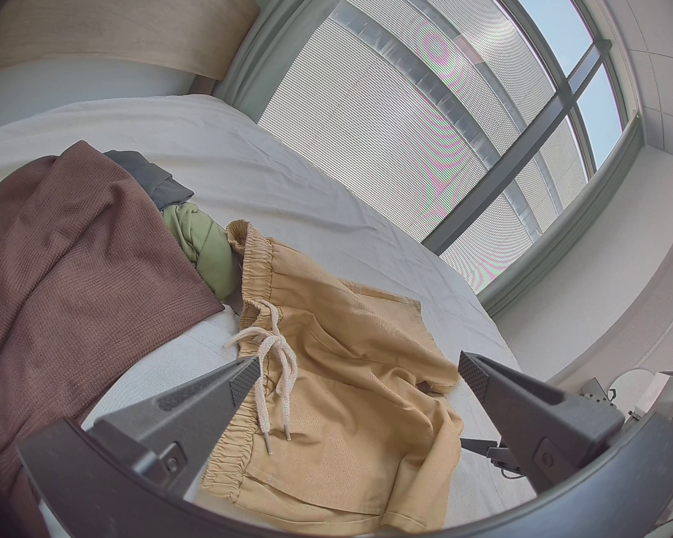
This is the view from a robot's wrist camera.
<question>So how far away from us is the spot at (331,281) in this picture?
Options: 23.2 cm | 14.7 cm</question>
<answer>23.2 cm</answer>
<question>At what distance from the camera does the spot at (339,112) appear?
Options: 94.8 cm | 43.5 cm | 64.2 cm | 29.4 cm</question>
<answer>94.8 cm</answer>
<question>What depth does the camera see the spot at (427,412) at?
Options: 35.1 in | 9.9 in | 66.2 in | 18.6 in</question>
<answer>9.9 in</answer>
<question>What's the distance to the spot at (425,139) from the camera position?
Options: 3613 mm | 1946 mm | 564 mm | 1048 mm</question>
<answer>1048 mm</answer>
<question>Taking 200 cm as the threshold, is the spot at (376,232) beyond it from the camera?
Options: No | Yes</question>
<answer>No</answer>
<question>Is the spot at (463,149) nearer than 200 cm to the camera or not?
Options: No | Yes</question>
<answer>Yes</answer>
